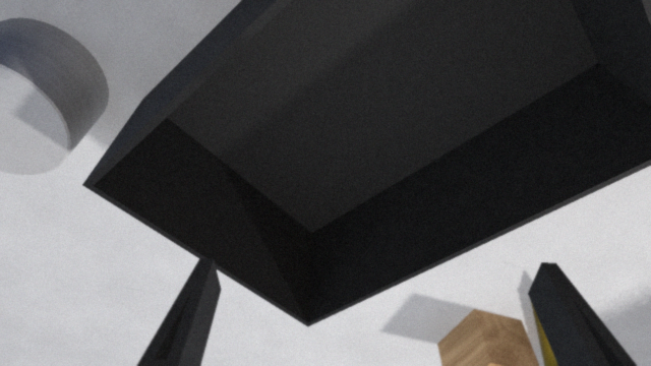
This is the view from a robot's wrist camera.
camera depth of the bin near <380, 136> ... 19.5cm.
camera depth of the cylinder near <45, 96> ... 14.5cm.
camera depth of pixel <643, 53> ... 12.1cm.
